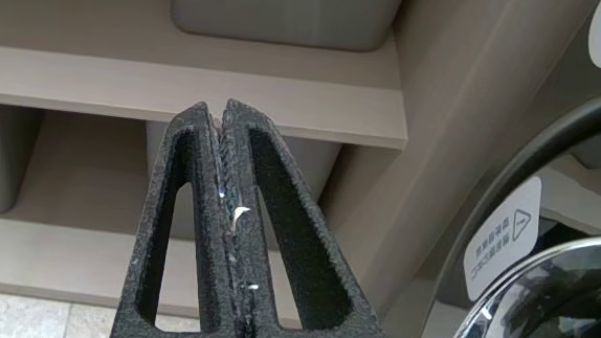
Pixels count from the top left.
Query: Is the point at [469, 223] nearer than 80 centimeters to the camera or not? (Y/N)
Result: Y
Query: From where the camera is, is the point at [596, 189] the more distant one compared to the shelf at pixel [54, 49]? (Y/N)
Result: N
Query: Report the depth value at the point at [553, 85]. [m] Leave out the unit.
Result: 0.458
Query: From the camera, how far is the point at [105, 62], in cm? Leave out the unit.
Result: 68.2
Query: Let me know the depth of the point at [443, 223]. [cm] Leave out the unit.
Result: 71.1
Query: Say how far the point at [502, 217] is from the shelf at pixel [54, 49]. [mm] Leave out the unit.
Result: 458
